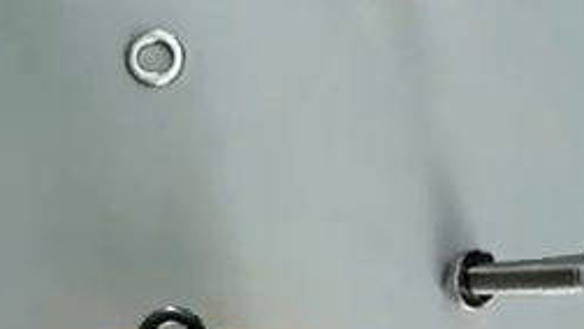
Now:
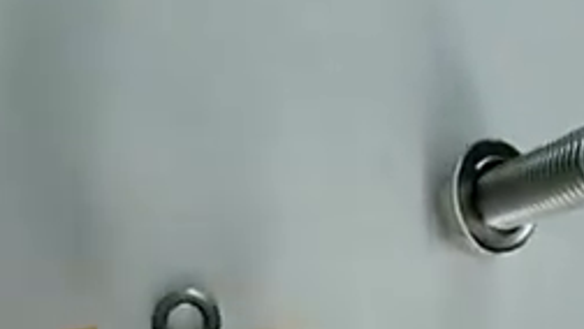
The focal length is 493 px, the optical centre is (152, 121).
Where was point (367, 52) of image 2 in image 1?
out of view
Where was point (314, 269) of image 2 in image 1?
[255, 3]
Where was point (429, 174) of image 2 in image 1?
out of view
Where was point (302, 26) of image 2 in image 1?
out of view
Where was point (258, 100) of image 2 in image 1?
out of view
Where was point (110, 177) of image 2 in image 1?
out of view
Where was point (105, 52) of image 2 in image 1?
out of view
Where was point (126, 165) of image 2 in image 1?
out of view
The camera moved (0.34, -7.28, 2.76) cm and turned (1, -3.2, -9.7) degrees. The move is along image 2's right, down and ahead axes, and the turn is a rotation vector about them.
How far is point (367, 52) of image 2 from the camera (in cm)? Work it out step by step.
In image 1: out of view, so can't triangulate
Estimated depth ≈ 15.3 cm
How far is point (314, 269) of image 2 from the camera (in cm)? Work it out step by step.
In image 1: (255, 3)
Lens distortion: too large to triangulate
Estimated depth ≈ 13.2 cm
